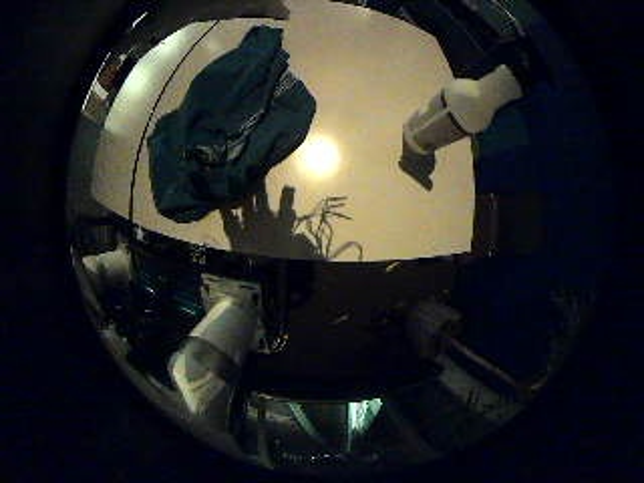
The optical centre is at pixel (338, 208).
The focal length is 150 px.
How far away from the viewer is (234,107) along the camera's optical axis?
183 millimetres

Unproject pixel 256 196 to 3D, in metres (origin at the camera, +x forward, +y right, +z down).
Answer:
(0.211, -0.128, -0.008)

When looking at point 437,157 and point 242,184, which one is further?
point 437,157

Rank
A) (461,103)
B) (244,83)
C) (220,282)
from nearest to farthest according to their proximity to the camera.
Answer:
(461,103), (244,83), (220,282)

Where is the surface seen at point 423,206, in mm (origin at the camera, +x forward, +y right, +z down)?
(264, 155, 9)

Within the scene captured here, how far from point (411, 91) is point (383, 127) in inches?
5.69

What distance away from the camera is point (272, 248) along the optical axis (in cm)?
21.1

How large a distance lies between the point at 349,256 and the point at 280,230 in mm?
114

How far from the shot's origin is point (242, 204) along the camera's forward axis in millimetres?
206

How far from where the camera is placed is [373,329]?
106.7 centimetres

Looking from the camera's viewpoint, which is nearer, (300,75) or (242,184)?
(242,184)

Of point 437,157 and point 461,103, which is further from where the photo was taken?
point 437,157

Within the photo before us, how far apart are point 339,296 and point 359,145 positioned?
3.702 feet

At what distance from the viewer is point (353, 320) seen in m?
1.040

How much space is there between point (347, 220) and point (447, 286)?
1.748m

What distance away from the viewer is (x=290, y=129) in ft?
0.661

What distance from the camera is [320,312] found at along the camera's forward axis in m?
0.993

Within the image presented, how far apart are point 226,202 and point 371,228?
0.760ft

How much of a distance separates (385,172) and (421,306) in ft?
4.470

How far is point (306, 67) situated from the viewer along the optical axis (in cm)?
23.5

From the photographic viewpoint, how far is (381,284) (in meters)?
1.097

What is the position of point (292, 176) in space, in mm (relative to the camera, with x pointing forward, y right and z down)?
(223, -74, -38)

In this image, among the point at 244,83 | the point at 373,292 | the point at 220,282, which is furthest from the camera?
the point at 373,292
